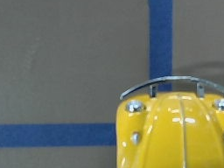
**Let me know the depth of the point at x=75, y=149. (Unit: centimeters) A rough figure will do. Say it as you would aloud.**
Eighteen centimetres.

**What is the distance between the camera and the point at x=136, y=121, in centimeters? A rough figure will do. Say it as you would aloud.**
Fifteen centimetres.

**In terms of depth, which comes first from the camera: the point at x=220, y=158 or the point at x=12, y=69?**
The point at x=220, y=158.

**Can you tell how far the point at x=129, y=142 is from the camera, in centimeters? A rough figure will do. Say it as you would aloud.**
Fifteen centimetres.

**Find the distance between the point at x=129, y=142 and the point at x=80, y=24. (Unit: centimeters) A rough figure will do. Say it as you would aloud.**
Six centimetres.

